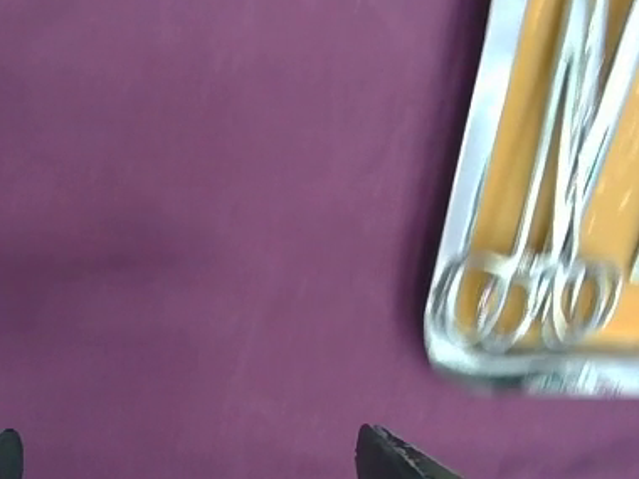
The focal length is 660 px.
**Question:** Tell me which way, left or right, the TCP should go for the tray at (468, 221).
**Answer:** Easy: right.

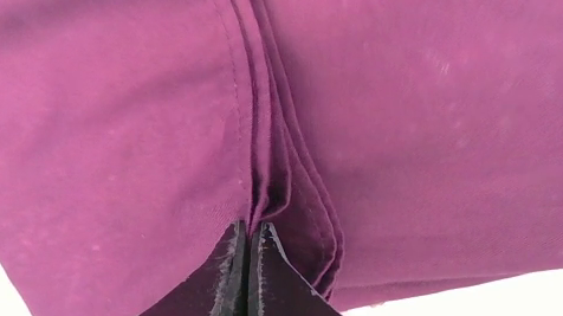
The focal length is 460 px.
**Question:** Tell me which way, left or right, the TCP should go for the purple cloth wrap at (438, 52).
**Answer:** Easy: right.

